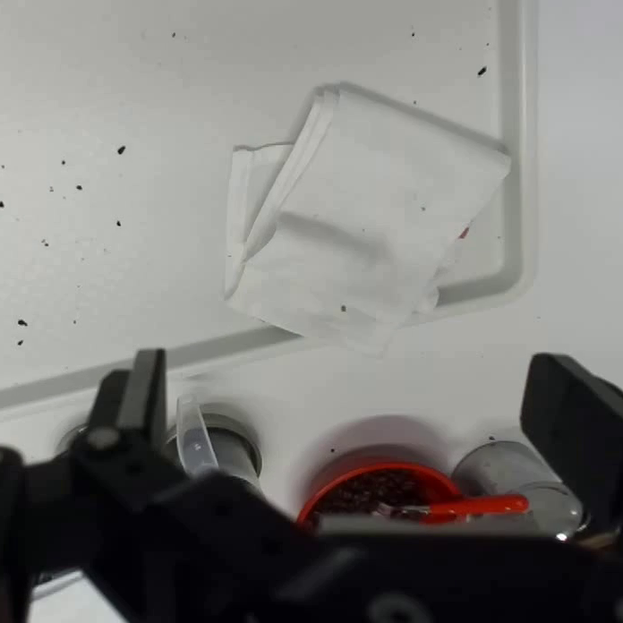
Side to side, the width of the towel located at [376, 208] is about 19.0 centimeters.
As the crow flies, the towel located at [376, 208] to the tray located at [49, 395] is 30.9 centimeters.
